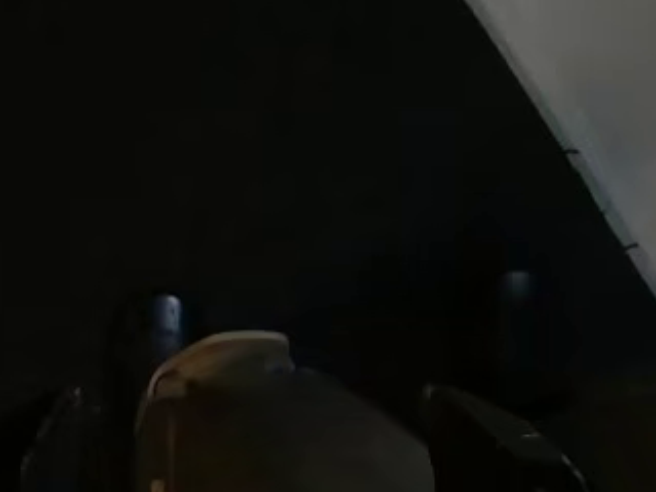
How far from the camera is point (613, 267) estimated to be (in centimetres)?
71.4

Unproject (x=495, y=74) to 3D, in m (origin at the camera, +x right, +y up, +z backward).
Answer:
(0.128, 0.133, -0.692)

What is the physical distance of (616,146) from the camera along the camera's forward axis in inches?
28.56

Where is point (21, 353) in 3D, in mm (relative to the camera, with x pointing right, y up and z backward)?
(-221, -76, -568)

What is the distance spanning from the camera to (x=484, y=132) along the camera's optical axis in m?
0.687

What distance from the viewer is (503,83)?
69.4 centimetres

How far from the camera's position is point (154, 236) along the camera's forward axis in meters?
0.611

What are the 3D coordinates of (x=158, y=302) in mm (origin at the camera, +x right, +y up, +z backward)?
(-126, -41, -605)

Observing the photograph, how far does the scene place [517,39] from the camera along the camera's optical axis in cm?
70.8

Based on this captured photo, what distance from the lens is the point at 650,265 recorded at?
734 millimetres

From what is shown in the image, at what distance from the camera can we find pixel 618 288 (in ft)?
2.341

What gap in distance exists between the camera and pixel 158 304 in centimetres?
60.4
